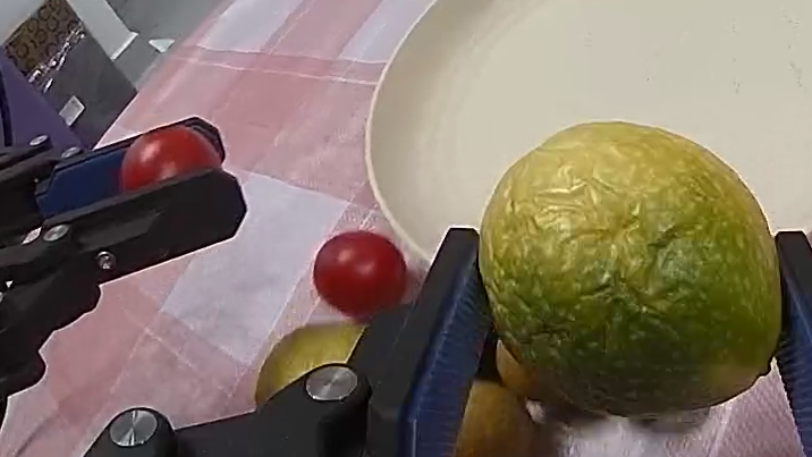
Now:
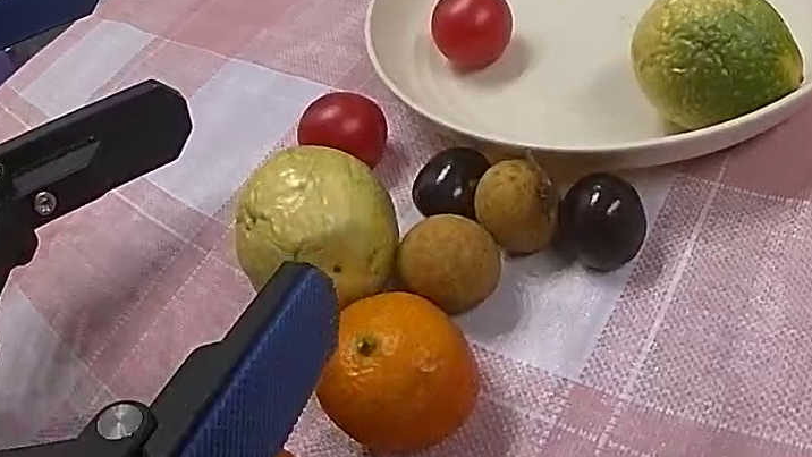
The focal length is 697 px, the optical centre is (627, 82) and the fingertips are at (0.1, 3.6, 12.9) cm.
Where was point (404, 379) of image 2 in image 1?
out of view
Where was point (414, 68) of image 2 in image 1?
[432, 172]
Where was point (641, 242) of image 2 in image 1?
[680, 391]
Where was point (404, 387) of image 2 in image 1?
out of view
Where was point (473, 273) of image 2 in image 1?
[501, 450]
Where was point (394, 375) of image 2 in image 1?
out of view
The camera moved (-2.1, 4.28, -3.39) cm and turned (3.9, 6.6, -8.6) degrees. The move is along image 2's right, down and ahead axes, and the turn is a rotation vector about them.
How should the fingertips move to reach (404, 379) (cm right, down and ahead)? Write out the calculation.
Same point in image 1: out of view, so can't triangulate
Depth by eye: about 13.8 cm
Right of the camera: about -4.9 cm
Down from the camera: about 6.5 cm
Offset = (right, down, depth) - fingertips = (-4.9, 6.5, 13.8) - (0.1, 3.6, 12.9) = (-5.0, 2.9, 0.9) cm
If I closed now, would that point be between the fingertips? no
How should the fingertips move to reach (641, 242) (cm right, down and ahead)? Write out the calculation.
Same point in image 1: (680, 391)
Lens distortion: too large to triangulate
Depth by eye: about 18.8 cm
Right of the camera = (x - centre x) * depth / focal length = (641 - 627) * 18.8 / 697 = 0.4 cm
Down from the camera = (y - centre y) * depth / focal length = (242 - 82) * 18.8 / 697 = 4.3 cm
Offset = (right, down, depth) - fingertips = (0.4, 4.3, 18.8) - (0.1, 3.6, 12.9) = (0.3, 0.7, 5.9) cm
If I closed now, would that point be between the fingertips? no
